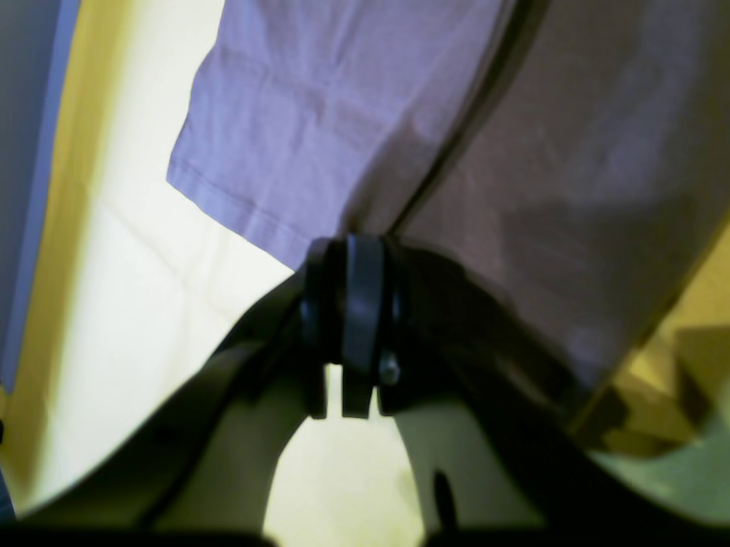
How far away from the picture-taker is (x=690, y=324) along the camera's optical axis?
12.2 cm

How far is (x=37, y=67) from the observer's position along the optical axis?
412 mm

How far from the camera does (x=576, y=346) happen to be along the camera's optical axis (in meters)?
0.127

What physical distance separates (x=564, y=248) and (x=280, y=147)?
0.492 ft

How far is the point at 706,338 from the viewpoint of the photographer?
0.120 metres

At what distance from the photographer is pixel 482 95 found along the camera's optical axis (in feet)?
0.473

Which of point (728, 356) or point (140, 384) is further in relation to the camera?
point (140, 384)

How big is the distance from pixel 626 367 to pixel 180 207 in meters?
0.265

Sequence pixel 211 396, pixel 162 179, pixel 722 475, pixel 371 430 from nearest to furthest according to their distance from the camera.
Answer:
pixel 211 396
pixel 722 475
pixel 371 430
pixel 162 179

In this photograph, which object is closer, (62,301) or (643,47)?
(643,47)

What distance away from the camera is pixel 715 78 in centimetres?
11.7

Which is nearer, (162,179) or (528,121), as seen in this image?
(528,121)

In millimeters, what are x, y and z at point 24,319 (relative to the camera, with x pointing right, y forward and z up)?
(-408, 473, -55)

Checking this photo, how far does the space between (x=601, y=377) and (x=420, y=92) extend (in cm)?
11.8

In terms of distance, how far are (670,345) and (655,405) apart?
0.74 inches

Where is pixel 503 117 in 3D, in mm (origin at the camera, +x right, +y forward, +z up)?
(46, 141, 53)

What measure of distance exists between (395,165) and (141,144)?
244 millimetres

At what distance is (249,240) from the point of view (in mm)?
232

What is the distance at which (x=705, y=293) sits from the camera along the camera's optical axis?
120 millimetres

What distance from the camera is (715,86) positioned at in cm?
11.8

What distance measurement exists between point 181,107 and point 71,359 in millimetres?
267

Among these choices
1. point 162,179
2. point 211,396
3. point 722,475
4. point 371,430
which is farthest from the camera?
point 162,179

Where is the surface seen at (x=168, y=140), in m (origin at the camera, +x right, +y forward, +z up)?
(-0.141, 0.290, 0.095)
